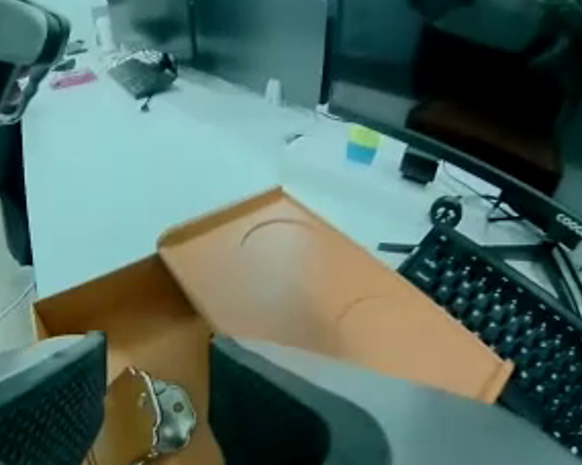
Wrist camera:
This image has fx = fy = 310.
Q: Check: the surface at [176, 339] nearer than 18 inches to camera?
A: Yes.
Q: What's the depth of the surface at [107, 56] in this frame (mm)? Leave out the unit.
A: 1206
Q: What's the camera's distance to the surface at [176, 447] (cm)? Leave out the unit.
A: 20.3
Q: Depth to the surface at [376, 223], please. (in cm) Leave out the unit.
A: 42.0
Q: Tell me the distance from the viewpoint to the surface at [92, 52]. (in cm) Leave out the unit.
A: 130.7
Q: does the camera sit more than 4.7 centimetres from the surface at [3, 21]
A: Yes.
